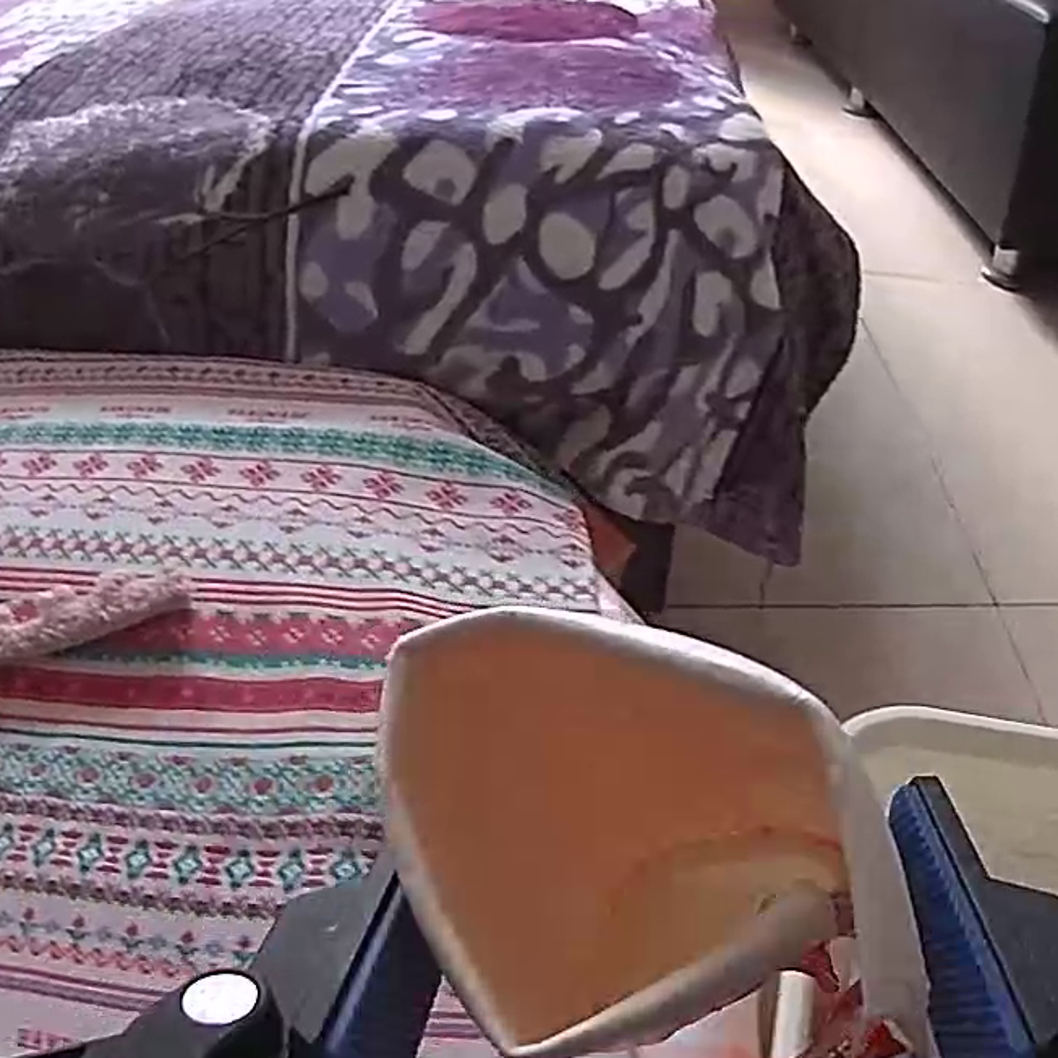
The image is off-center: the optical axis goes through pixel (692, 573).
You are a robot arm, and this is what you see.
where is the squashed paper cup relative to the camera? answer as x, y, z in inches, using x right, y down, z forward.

(-0.3, 1.0, 3.9)

